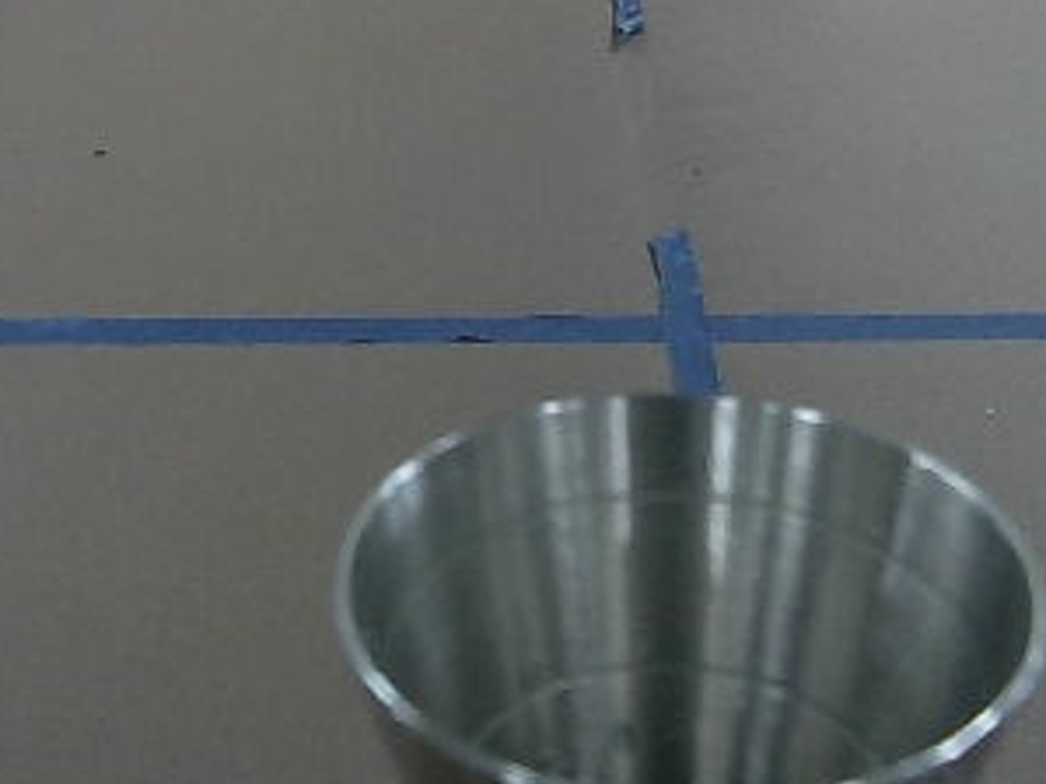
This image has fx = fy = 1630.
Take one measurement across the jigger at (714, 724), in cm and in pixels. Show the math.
Actual span ≈ 5.9 cm
Endpoints: (386, 724), (1002, 724)
Span in the image = 1002 − 386 = 616 px
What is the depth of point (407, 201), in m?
0.406
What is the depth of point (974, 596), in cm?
17.7
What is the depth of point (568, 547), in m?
0.192
